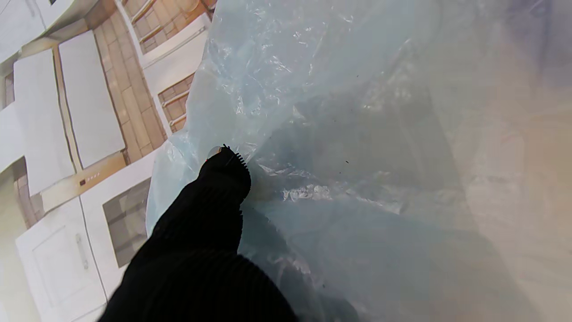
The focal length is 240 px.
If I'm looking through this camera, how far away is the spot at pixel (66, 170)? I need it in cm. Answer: approx. 50.8 cm
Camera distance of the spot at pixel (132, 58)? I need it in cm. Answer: approx. 53.4 cm
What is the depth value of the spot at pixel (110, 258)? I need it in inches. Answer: approx. 17.1 in
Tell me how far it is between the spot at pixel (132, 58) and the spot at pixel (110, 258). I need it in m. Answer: approx. 0.416 m
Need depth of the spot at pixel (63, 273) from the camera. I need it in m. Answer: approx. 0.468 m
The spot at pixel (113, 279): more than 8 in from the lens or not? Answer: yes
